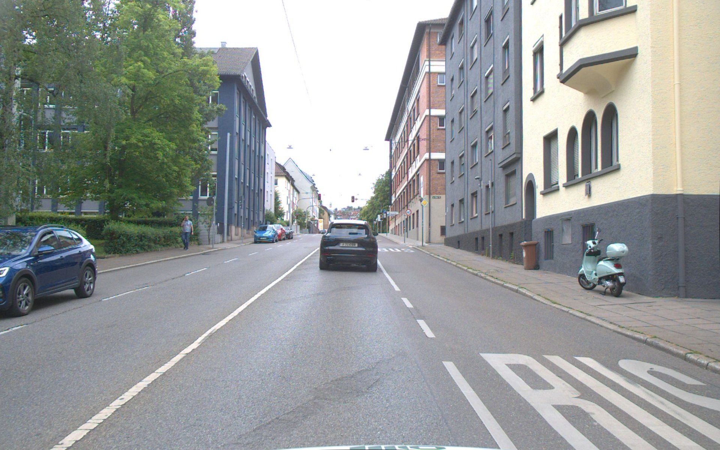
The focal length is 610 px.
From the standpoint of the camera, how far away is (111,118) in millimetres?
23110

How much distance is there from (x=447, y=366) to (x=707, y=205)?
9218 millimetres

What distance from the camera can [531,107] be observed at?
72.4 ft

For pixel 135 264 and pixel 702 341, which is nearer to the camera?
pixel 702 341

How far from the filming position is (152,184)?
32.6m

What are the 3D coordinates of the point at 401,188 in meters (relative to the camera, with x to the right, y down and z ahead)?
(4.63, -4.08, 78.79)

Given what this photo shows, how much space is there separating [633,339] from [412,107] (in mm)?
58144

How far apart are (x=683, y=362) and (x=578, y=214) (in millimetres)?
10354

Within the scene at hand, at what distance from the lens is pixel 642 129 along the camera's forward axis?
13.7 m

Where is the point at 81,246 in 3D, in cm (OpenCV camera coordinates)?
(-603, 51, 1281)

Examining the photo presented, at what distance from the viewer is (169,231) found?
3453 cm

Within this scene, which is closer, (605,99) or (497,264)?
(605,99)

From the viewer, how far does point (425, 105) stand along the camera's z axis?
181 ft

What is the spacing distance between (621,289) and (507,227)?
40.0ft

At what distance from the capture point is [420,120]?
2316 inches

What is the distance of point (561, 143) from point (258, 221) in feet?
162

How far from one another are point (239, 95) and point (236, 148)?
5.48 m

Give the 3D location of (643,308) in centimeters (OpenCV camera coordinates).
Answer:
(527, 157, 1151)

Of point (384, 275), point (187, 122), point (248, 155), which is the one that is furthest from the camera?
point (248, 155)

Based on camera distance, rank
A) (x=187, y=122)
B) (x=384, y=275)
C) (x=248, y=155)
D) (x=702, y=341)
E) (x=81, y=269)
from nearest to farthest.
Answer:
(x=702, y=341) < (x=81, y=269) < (x=384, y=275) < (x=187, y=122) < (x=248, y=155)

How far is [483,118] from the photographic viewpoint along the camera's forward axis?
30.3m

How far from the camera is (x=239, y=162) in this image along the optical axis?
55.8 metres

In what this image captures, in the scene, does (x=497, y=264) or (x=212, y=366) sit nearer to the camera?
(x=212, y=366)
